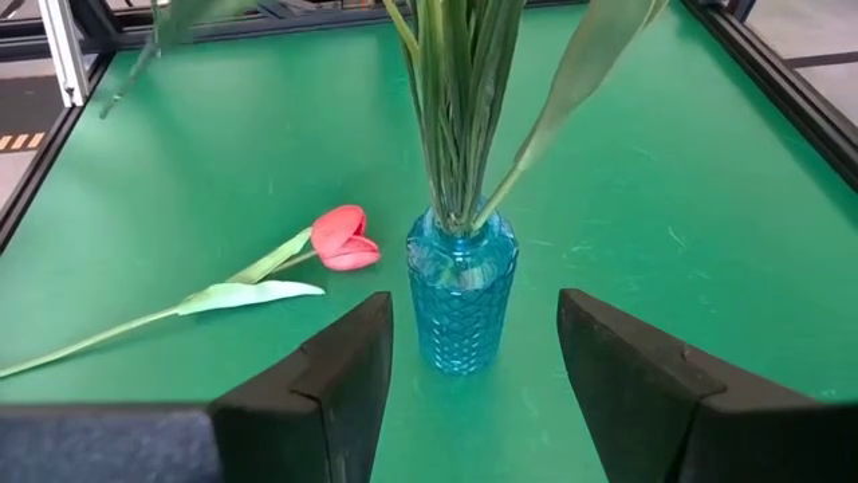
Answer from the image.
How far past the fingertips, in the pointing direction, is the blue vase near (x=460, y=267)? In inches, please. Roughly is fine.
3 inches
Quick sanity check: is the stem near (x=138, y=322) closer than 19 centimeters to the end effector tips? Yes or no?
No
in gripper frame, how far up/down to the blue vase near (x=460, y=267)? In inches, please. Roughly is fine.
1 inch down
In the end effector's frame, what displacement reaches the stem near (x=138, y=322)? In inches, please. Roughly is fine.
9 inches left; 5 inches down; 7 inches forward
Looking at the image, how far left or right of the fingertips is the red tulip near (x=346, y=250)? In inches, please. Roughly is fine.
3 inches left
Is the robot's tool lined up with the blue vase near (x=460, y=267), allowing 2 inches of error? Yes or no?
Yes
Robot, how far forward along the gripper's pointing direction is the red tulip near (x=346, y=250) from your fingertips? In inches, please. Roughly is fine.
8 inches
